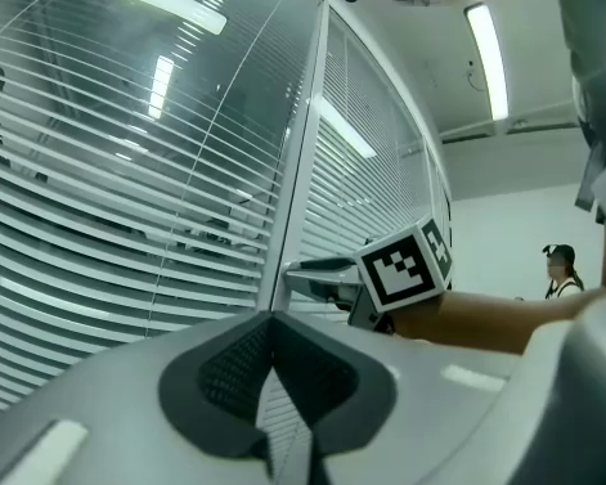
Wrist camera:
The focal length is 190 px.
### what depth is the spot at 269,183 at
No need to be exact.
Estimated at 13 inches.

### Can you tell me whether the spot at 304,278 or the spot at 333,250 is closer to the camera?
It looks like the spot at 304,278 is nearer.

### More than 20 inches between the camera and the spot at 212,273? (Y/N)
N

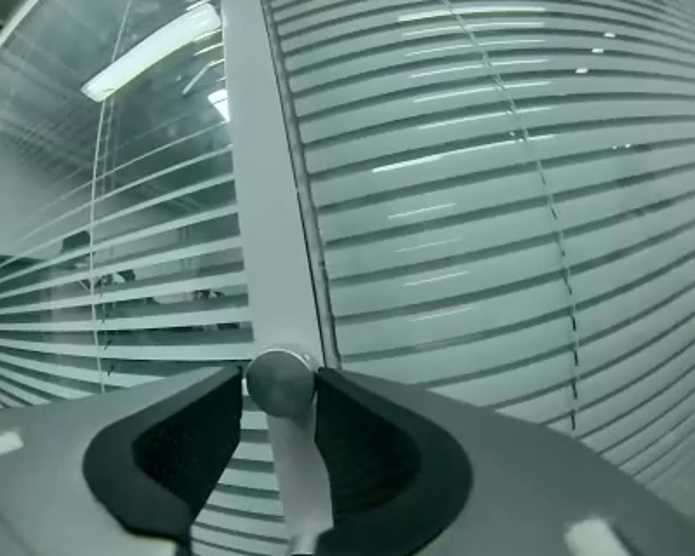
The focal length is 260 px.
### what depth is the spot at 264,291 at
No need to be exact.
Estimated at 5 inches.

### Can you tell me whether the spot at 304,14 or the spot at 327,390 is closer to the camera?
It looks like the spot at 327,390 is nearer.

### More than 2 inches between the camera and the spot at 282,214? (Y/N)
Y

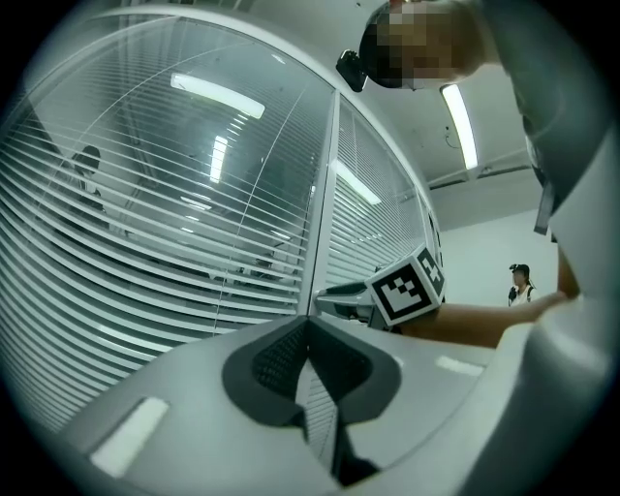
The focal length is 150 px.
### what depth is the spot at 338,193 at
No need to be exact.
Estimated at 18 inches.

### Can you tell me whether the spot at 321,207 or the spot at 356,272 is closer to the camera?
It looks like the spot at 321,207 is nearer.

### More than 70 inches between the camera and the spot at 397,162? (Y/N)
N

